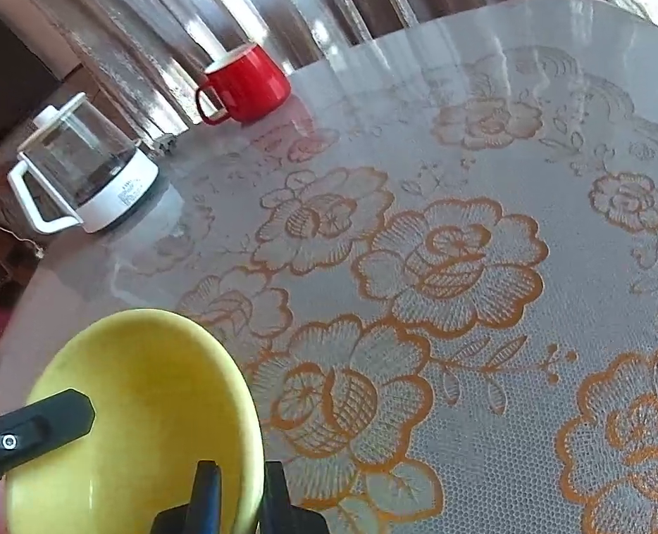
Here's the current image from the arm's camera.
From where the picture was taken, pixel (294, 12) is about 141 centimeters away.
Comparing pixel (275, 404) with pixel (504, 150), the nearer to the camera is pixel (275, 404).
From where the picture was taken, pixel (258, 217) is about 36 centimeters away.
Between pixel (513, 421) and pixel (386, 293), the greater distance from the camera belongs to pixel (386, 293).
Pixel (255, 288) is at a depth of 30 centimeters.
